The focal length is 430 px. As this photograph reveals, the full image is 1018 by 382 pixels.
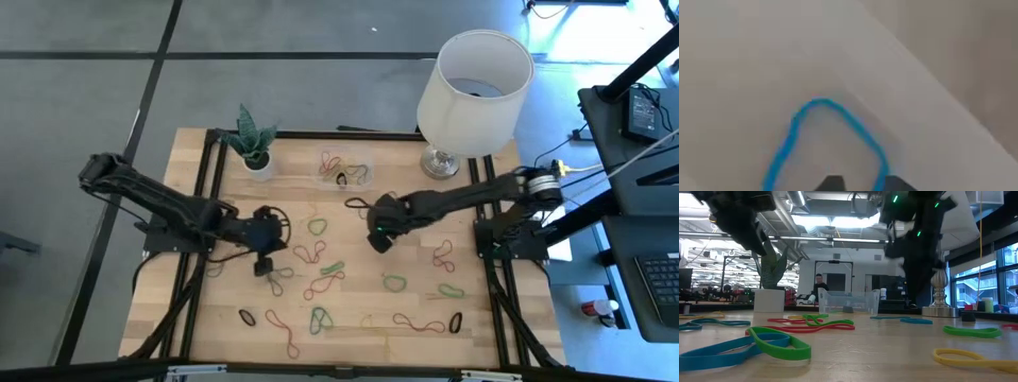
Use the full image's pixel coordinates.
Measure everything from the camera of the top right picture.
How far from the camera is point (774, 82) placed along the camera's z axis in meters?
0.163

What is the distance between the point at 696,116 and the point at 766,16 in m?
0.046

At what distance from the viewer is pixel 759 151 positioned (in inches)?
6.39

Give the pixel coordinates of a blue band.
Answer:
(795, 148)

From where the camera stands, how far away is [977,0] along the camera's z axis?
17.0 cm

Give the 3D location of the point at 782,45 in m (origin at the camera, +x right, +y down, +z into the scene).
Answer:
(-0.025, -0.019, 0.163)

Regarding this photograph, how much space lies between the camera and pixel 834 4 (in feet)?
0.541

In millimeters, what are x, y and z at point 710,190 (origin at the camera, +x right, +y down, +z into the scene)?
(-54, 37, 160)

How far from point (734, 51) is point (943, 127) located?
0.085 metres

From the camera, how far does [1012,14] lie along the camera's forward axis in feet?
0.564

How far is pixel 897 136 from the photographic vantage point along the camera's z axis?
0.550 feet

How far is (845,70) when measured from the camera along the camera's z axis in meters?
0.165

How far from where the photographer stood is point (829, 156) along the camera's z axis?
0.542ft

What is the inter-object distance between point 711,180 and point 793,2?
0.247 feet

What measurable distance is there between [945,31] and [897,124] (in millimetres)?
40
